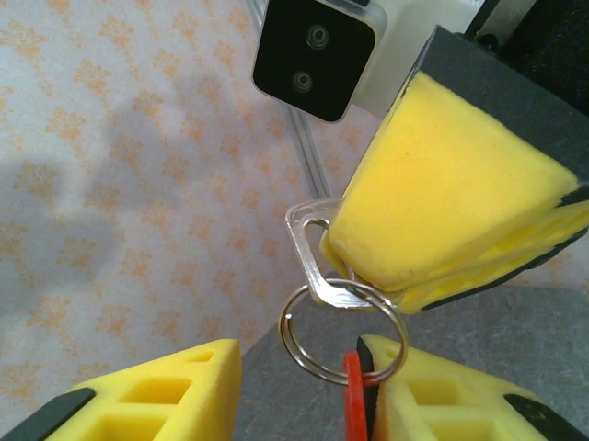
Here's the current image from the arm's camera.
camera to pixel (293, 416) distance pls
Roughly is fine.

approximately 0.57 meters

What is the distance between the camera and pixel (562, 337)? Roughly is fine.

approximately 0.54 meters

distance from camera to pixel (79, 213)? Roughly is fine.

approximately 0.57 meters

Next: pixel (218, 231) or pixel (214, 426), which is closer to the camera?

pixel (214, 426)

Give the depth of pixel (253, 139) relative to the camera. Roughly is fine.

approximately 0.82 meters

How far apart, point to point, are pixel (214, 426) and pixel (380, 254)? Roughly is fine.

approximately 0.05 meters

